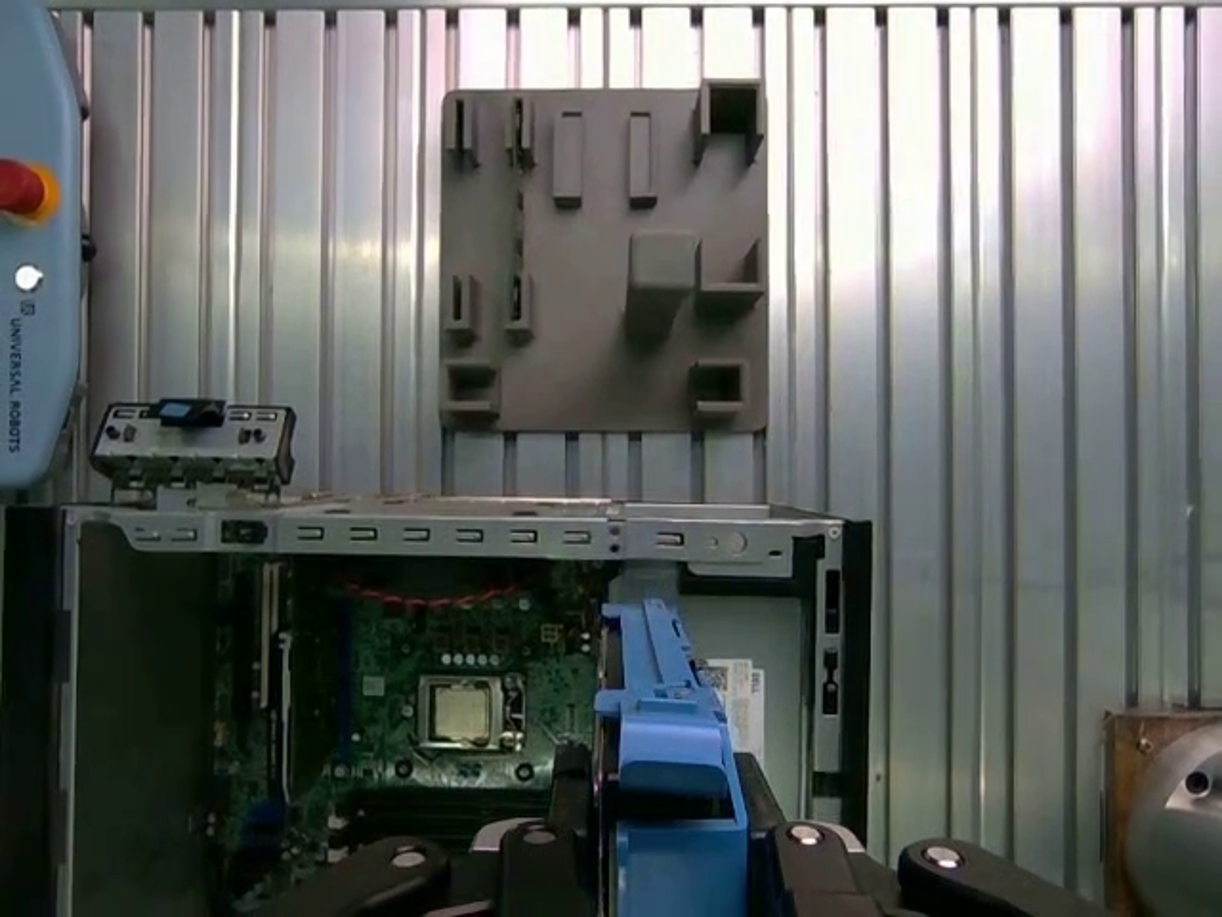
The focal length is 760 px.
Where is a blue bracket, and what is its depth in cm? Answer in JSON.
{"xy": [680, 868], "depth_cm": 11.4}
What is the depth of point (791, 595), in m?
0.321
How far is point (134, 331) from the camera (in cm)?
48.4
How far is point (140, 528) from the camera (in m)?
0.309
